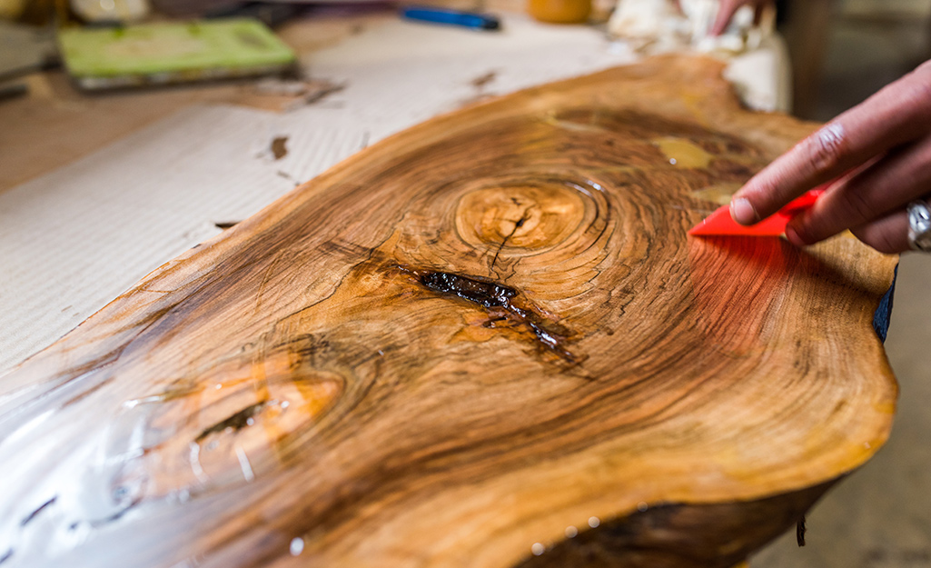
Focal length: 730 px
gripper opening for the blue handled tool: 16 mm
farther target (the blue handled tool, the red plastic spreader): The blue handled tool
